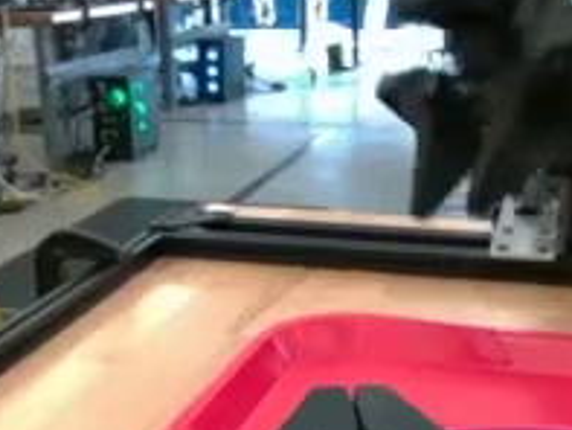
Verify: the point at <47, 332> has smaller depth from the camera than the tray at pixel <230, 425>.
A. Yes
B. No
B
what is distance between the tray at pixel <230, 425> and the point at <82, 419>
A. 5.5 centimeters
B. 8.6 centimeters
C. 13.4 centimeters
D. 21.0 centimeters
B
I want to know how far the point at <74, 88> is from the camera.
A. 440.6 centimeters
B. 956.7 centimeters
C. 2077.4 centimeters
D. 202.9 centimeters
A
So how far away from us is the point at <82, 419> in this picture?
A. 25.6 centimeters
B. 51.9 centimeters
B
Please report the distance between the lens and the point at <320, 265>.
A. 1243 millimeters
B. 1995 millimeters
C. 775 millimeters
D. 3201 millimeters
C
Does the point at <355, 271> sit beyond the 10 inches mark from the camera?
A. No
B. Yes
B
